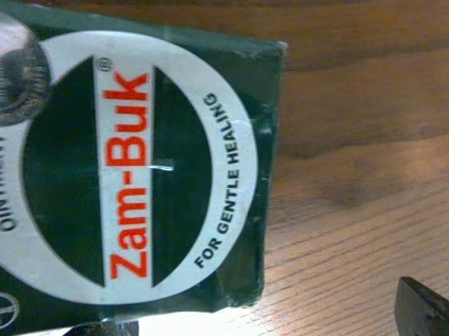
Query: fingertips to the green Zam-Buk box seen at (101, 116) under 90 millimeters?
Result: yes
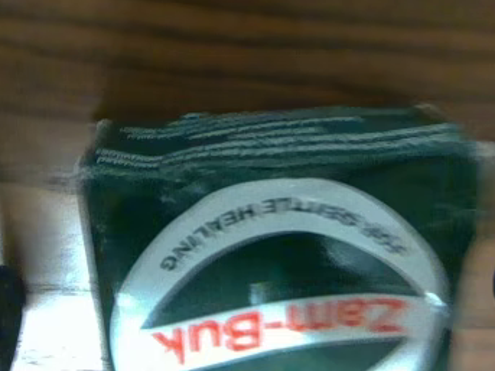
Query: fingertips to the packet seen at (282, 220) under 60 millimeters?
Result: yes
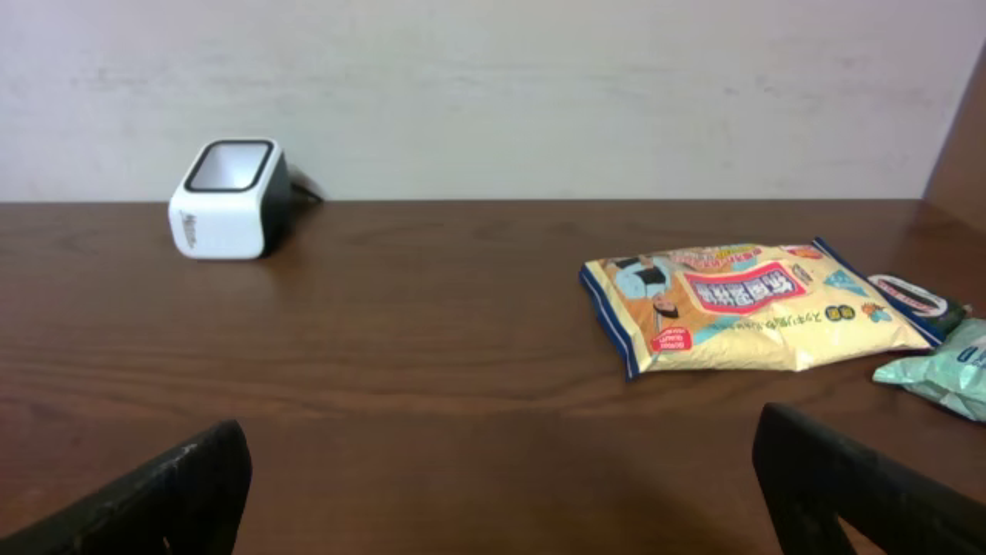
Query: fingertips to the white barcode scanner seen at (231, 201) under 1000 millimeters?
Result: yes
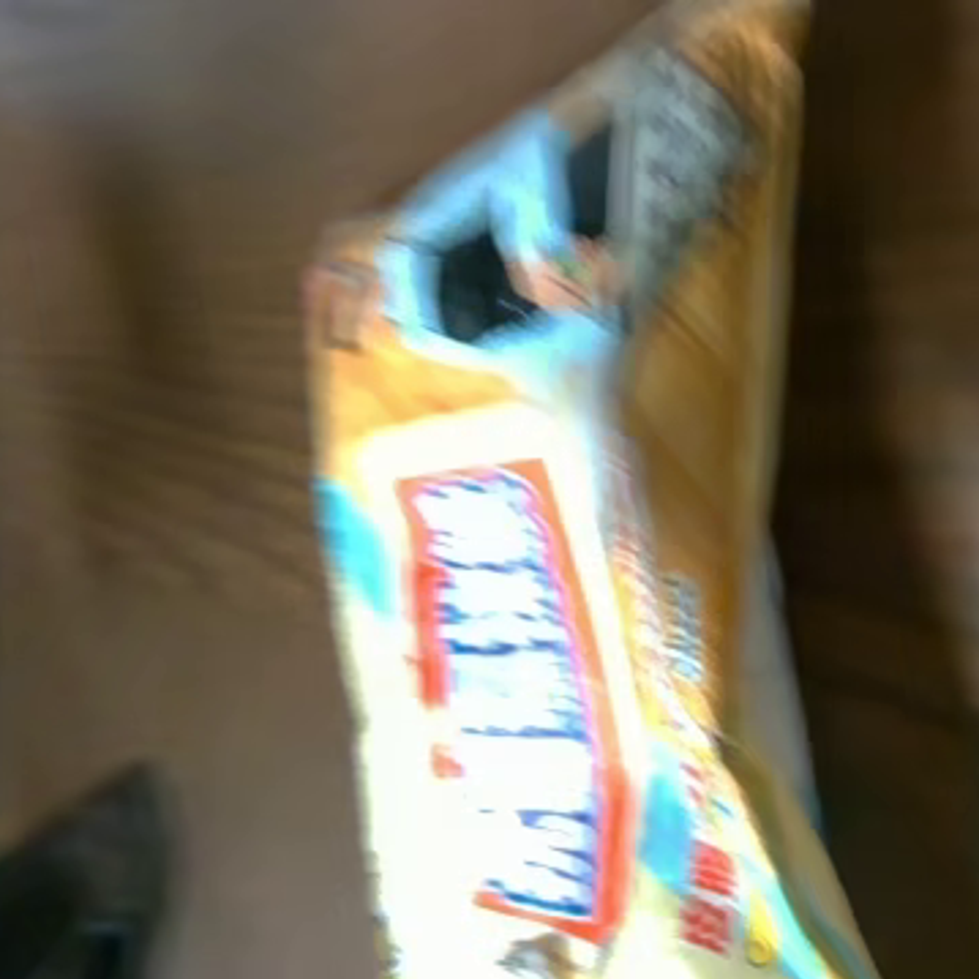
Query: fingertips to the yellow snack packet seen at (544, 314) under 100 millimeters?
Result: yes
